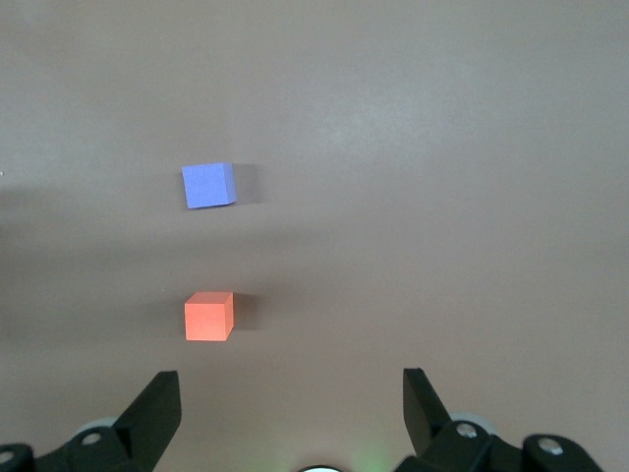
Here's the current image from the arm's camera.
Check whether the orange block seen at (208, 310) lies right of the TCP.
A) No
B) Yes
A) No

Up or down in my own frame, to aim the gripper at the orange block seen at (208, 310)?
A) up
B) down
B) down

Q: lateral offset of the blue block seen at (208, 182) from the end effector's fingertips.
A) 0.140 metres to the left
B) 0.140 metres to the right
A) 0.140 metres to the left

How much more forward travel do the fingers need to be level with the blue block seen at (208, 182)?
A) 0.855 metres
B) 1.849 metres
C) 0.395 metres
C) 0.395 metres

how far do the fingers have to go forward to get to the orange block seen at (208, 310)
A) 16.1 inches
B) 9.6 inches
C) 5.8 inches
A) 16.1 inches

